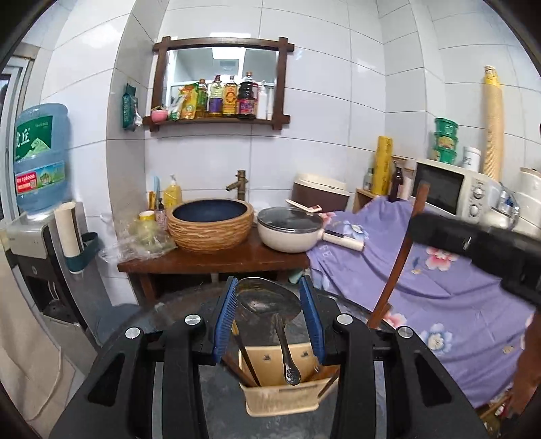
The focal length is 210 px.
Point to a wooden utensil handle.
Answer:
(399, 256)

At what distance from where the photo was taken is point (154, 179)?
98.4cm

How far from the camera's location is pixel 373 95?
1.044 m

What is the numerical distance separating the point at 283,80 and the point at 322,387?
48.25 inches

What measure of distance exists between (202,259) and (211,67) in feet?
3.257

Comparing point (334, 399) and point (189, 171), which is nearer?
point (334, 399)

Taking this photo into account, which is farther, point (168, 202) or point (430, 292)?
point (168, 202)

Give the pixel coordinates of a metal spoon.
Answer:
[270,304]

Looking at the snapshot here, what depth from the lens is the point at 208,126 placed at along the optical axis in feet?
3.163

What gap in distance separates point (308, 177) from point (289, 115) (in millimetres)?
364

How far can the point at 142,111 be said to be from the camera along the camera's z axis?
806mm

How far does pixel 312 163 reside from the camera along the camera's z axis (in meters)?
1.155

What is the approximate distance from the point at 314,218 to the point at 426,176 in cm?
62.9

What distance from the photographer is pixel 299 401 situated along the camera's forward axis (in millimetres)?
238

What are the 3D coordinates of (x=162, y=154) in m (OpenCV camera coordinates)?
(-0.580, -0.395, 0.962)

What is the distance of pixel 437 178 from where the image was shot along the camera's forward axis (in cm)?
72.6

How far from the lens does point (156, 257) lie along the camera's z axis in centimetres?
74.1

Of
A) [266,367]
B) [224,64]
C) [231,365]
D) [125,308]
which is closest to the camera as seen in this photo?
[231,365]

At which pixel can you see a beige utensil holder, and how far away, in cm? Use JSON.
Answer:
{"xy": [282, 395], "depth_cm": 21.6}

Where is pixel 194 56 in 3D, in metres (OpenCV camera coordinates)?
(-0.415, -0.935, 0.791)
